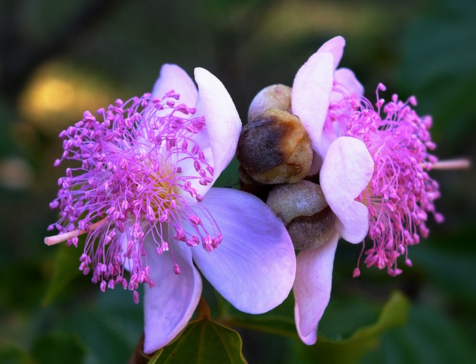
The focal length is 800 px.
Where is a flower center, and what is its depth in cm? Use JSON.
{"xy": [133, 188], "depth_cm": 12.4}
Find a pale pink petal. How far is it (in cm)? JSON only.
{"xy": [246, 252], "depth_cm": 12.0}
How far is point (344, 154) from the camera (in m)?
0.117
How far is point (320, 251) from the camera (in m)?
0.125
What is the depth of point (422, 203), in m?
0.132
